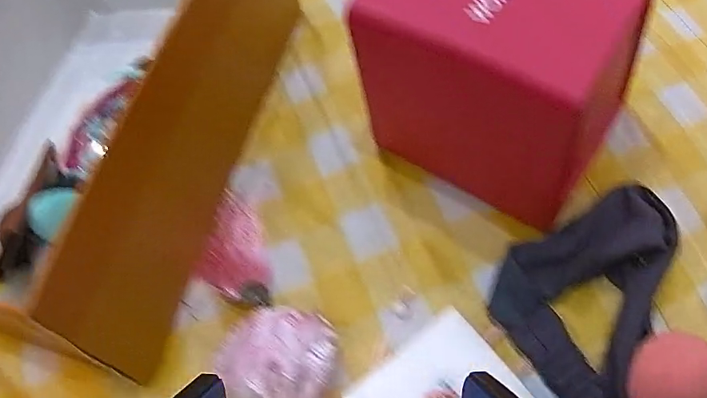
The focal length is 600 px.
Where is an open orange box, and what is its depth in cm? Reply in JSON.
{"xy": [173, 126], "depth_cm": 28.7}
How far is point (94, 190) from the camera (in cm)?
23.8
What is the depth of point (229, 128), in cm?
34.4
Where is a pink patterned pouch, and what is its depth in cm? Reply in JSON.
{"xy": [281, 366], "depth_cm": 27.0}
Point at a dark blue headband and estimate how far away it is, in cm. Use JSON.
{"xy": [589, 286], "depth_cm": 28.8}
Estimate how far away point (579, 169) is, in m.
0.282
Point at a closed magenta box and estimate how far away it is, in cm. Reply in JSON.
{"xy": [501, 54], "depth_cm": 22.5}
